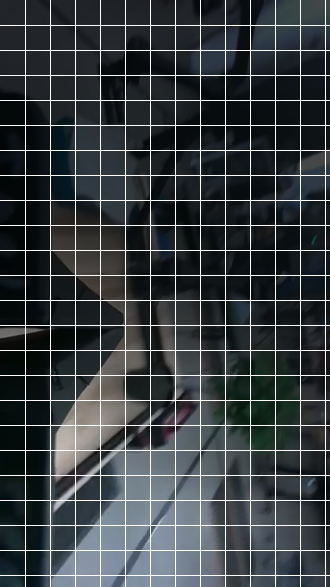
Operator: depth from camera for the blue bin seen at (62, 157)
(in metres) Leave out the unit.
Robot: 0.63
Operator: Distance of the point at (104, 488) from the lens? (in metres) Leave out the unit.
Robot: 1.04
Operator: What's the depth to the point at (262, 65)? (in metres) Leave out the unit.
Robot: 3.86
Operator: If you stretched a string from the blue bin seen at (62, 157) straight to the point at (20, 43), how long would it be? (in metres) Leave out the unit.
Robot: 1.71
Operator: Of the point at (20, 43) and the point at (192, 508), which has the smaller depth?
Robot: point at (20, 43)
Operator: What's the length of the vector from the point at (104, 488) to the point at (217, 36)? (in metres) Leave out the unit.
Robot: 4.85
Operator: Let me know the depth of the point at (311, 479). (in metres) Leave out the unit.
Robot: 4.59
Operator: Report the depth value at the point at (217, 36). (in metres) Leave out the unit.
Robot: 3.72
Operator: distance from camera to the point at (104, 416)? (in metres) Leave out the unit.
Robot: 0.71
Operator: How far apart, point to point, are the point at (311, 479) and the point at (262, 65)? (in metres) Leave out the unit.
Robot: 6.01
